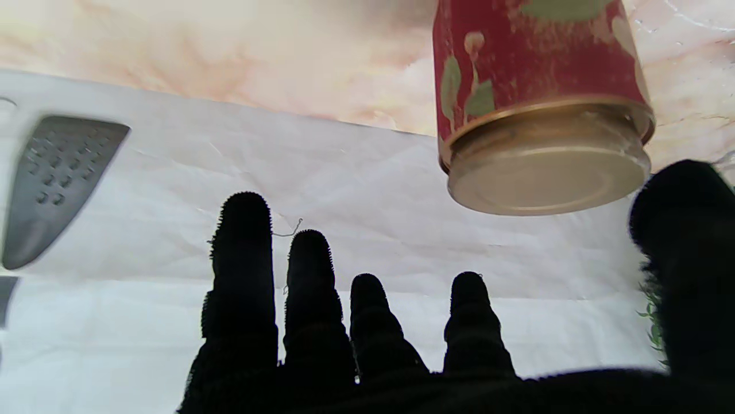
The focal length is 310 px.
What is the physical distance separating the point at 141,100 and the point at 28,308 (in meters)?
0.233

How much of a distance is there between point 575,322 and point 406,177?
0.327 m

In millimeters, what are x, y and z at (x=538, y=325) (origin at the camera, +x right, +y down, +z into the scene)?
(234, 173, 443)

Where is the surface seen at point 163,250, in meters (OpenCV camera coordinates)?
(-0.218, 0.049, 0.324)

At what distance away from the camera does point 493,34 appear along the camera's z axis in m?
0.135

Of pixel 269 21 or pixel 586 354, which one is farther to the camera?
pixel 586 354

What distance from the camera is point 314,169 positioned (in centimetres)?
42.7

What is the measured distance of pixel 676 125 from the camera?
0.432 meters

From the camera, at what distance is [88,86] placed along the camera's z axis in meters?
0.343

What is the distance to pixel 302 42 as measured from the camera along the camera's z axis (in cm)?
29.3

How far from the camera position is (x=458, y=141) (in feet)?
0.487

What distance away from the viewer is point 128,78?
0.334m

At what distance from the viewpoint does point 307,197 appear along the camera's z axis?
16.09 inches

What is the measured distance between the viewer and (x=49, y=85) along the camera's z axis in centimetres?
33.3

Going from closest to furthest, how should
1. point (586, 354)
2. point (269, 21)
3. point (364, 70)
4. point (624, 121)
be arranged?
point (624, 121)
point (269, 21)
point (364, 70)
point (586, 354)

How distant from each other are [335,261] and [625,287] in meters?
0.490

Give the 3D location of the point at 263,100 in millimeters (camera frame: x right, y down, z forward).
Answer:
(-130, -121, 371)

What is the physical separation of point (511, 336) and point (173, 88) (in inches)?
20.52

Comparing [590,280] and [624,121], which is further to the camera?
[590,280]

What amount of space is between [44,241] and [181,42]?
9.04 inches

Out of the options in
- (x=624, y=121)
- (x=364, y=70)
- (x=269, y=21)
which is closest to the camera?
(x=624, y=121)

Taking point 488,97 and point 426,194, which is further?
point 426,194

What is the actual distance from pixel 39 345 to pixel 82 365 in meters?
0.039
